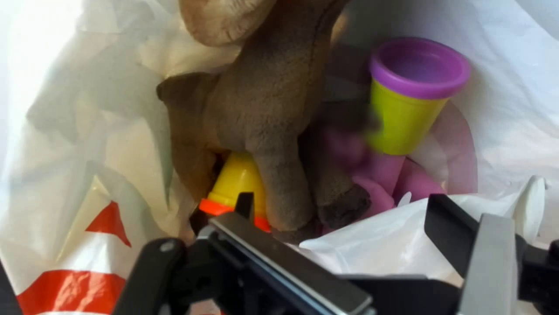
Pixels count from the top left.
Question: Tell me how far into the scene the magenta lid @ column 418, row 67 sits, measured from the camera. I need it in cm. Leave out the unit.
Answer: 17.0

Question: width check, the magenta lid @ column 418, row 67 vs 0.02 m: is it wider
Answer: yes

